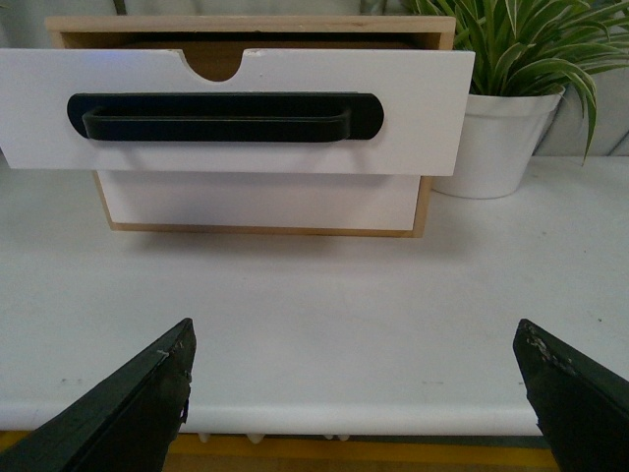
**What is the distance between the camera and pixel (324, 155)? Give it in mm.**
267

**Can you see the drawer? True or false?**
True

